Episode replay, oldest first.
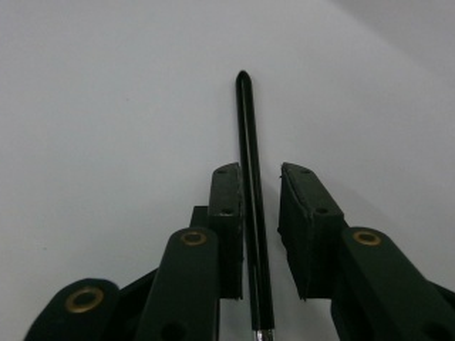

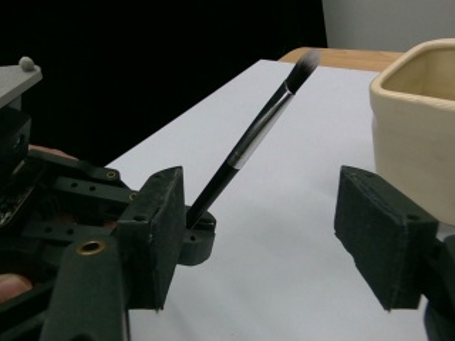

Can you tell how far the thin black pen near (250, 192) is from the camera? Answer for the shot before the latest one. 9.6 cm.
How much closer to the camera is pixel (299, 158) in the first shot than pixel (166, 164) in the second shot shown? 31.5 cm.
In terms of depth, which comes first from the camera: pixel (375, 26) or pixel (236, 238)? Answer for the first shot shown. Pixel (236, 238).
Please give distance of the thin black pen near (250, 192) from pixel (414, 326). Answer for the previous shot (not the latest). 5.7 cm.
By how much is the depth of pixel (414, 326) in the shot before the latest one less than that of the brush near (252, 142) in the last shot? 7.6 cm.
